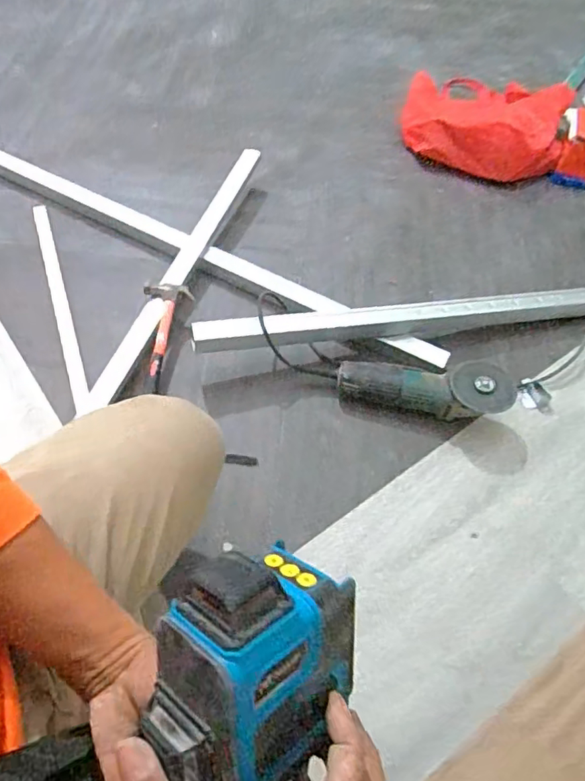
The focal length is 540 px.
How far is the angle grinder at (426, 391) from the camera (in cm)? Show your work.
Edge pixels: (338, 391), (517, 391)
Real size ≈ 30.1 cm
Size in the image = 517 − 338 = 179 px
Depth = focal length × real size / size in the image = 540 × 30.1 / 179 = 90.8 cm
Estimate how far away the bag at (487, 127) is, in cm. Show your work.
Edge pixels: (399, 129), (562, 143)
Real size ≈ 39.6 cm
Size in the image = √((562 − 399)² + (143 − 129)²) = 164 px
Depth = focal length × real size / size in the image = 540 × 39.6 / 164 = 130.4 cm
